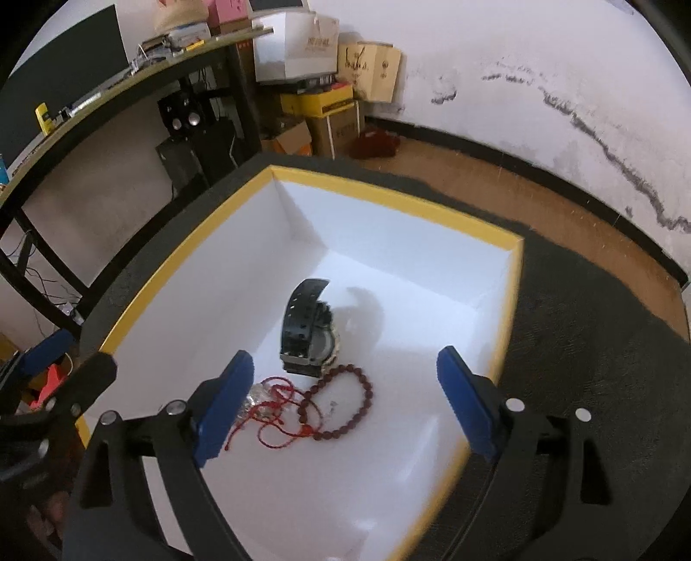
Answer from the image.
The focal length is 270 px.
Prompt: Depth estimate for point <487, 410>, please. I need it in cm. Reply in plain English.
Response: About 7.0 centimeters.

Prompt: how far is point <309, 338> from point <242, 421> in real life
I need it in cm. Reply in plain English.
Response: I get 10.7 centimeters.

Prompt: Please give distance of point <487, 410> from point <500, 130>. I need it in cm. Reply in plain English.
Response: Close to 149.2 centimeters.

